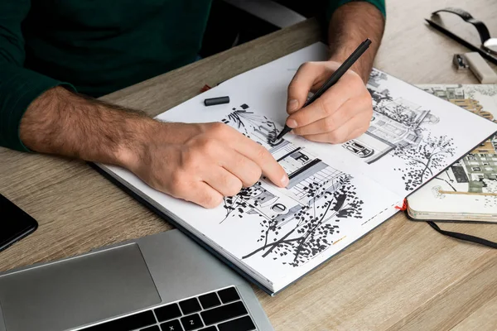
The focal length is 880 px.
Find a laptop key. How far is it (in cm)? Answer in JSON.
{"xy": [224, 313], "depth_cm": 73.6}
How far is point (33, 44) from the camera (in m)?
1.122
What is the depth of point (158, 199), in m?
0.819
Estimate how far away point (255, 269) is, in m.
0.749
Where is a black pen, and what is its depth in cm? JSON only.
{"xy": [332, 79], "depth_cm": 90.1}
